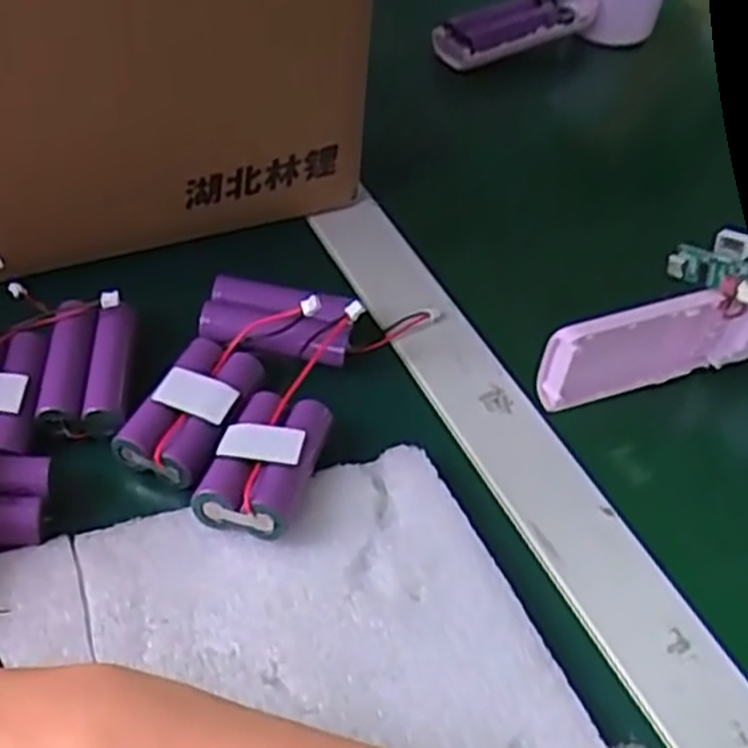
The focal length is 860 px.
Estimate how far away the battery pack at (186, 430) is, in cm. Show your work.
Edges: (250, 352), (167, 483)
True size ≈ 6.3 cm
Apparent size = √((250 − 167)² + (483 − 352)²) = 155 px
Distance = focal length × true size ÷ apparent size = 860 × 6.3 ÷ 155 = 35.0 cm
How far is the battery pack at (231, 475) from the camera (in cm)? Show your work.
Edges: (296, 400), (231, 529)
True size ≈ 5.5 cm
Apparent size = √((296 − 231)² + (529 − 400)²) = 144 px
Distance = focal length × true size ÷ apparent size = 860 × 5.5 ÷ 144 = 32.8 cm
